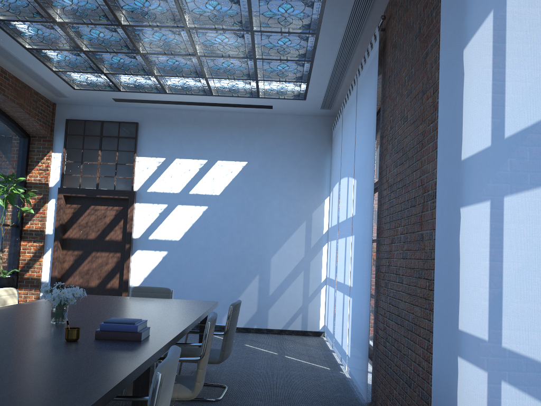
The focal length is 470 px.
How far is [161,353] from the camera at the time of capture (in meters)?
2.80

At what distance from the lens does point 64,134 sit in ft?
28.1

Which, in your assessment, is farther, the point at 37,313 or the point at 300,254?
the point at 300,254

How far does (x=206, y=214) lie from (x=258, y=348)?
2684mm

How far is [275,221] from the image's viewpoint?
8484mm

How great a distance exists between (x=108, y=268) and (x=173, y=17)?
487cm

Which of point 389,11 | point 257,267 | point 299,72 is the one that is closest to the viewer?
point 389,11

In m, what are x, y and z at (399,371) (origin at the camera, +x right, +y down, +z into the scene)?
(1.01, 1.18, 3.68)

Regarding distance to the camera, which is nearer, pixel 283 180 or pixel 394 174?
pixel 394 174

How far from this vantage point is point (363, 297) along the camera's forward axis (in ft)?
16.1

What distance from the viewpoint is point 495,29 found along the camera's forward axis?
212 centimetres

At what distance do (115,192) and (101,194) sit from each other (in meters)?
0.26

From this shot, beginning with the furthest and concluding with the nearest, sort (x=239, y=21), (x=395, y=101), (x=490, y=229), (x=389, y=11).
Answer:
(x=239, y=21), (x=389, y=11), (x=395, y=101), (x=490, y=229)

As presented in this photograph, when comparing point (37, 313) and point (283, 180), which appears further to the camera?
point (283, 180)

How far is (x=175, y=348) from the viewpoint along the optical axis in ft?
7.43

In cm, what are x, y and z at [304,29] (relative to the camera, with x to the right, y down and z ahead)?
(39, -222, 542)

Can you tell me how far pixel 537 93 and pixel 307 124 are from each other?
6993mm

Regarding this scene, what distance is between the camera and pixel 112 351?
265cm

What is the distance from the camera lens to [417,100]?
11.7 ft

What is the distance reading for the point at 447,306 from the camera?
253 cm

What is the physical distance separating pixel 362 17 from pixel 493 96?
11.0 ft

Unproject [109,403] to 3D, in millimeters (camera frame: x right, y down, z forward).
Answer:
(-1444, 1632, 4203)

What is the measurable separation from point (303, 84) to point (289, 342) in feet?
13.4
